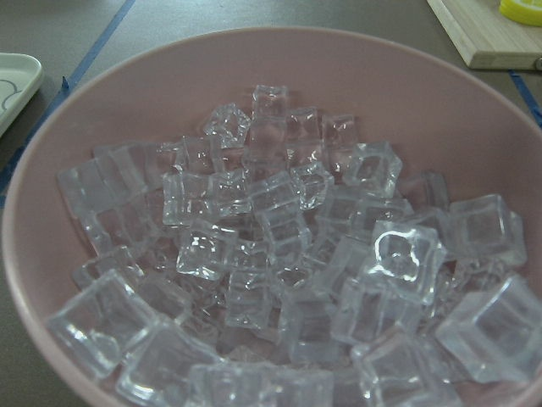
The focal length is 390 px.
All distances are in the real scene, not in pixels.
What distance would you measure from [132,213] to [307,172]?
0.091m

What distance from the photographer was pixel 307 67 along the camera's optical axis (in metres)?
0.219

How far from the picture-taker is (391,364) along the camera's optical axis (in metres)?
0.121

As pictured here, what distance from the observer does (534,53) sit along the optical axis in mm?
365

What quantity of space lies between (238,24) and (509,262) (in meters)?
0.363

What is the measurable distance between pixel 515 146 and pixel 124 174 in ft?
0.567

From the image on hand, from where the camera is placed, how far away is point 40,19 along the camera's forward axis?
41.6 cm

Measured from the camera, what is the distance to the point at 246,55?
215mm

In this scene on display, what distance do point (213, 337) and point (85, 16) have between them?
1.325 ft

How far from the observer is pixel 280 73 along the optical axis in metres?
0.221

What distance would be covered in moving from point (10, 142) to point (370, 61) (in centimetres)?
26.0

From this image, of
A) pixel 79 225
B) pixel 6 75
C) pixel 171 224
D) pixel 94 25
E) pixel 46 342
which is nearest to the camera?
pixel 46 342

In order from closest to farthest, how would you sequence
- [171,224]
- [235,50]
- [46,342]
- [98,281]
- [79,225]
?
1. [46,342]
2. [98,281]
3. [79,225]
4. [171,224]
5. [235,50]

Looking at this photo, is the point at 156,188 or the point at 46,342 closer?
the point at 46,342

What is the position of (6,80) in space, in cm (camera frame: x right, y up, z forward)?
(-22.5, 10.7, 33.3)

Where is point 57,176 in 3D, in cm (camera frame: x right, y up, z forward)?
(-8.6, 1.2, 15.8)

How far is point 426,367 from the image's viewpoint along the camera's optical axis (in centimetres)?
11.7

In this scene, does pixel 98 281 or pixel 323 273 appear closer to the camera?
pixel 98 281

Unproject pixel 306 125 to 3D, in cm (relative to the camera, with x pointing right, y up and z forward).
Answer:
(2.0, 4.6, 22.3)

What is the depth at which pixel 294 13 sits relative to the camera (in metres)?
0.438

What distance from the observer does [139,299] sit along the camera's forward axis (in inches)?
5.07

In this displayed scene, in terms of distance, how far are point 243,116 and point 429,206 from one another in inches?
4.31

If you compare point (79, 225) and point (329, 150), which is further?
point (329, 150)
